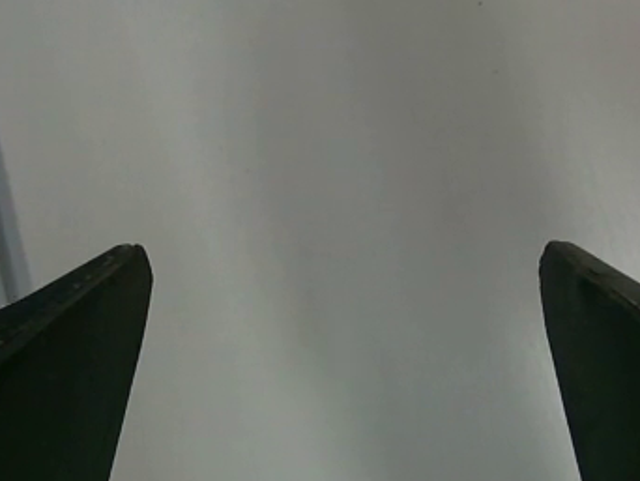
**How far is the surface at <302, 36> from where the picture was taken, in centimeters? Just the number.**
35.4

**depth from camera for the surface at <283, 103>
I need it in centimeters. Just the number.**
35.7

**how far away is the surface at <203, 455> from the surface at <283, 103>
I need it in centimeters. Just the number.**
17.7

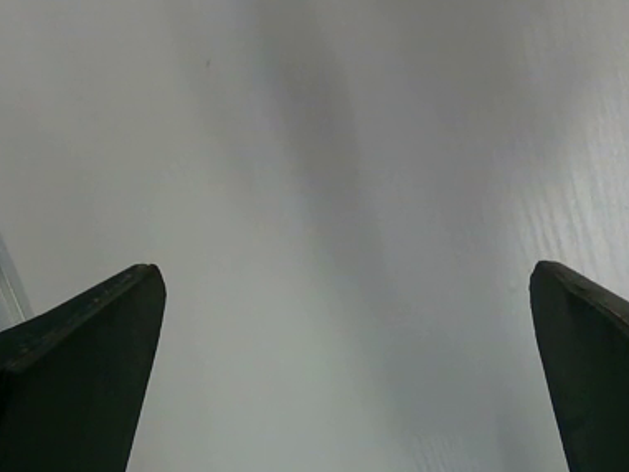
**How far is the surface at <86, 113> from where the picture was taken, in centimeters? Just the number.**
29.0

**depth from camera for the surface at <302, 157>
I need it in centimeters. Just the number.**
27.1

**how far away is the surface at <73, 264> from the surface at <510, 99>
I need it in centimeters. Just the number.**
21.7

